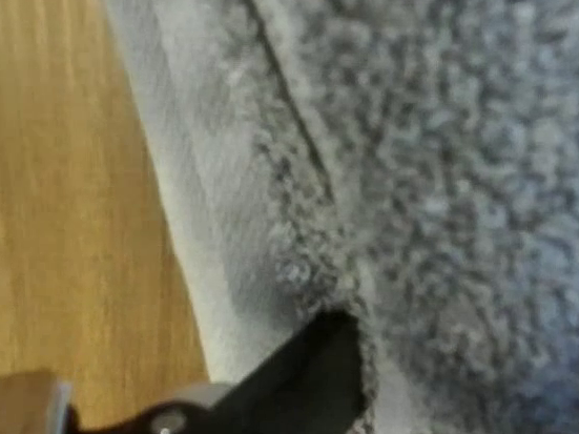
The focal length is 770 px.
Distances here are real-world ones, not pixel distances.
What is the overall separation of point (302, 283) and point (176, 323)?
0.039 metres

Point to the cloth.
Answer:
(515, 128)

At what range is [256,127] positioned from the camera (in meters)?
0.135

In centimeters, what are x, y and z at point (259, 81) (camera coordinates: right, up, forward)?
(-0.5, 2.3, 13.1)

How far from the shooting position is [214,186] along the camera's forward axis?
14.3cm

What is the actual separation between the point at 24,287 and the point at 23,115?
0.042 metres

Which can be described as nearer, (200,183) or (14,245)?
(200,183)

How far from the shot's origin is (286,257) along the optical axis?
0.142 metres

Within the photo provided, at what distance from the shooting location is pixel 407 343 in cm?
13.9

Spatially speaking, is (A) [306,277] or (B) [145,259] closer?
(A) [306,277]

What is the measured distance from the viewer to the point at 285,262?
0.469 ft

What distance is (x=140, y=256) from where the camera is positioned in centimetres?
16.5

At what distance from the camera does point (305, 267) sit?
0.465 ft

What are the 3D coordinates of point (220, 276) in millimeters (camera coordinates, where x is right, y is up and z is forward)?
(-13, -11, 150)

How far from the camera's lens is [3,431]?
103mm

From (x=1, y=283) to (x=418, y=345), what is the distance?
0.097 metres

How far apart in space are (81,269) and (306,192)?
60 mm
